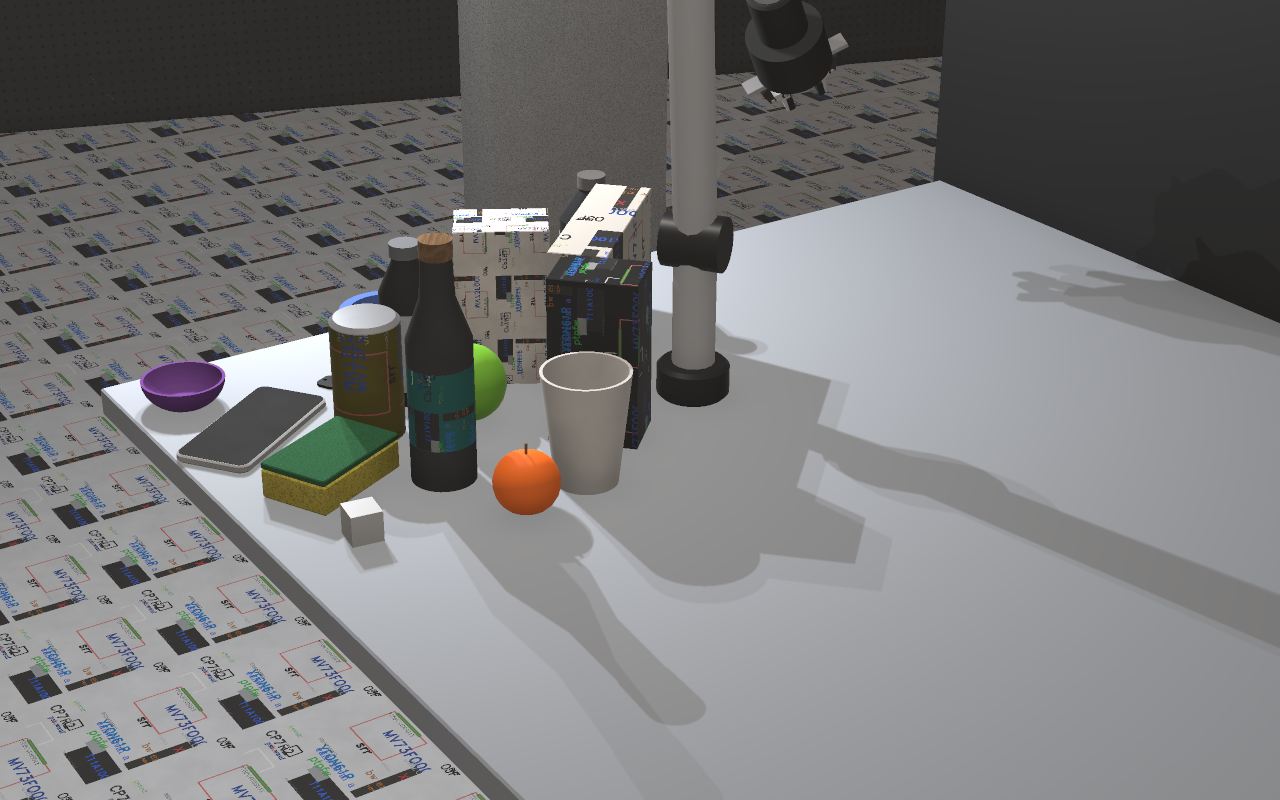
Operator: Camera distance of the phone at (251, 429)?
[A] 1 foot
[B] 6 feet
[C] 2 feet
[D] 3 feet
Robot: [B] 6 feet
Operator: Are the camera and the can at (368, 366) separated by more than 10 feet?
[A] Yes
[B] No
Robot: [B] No
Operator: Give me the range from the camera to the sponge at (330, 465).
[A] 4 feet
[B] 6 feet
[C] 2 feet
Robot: [B] 6 feet
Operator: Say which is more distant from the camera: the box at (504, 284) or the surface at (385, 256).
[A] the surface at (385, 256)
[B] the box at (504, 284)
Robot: [A] the surface at (385, 256)
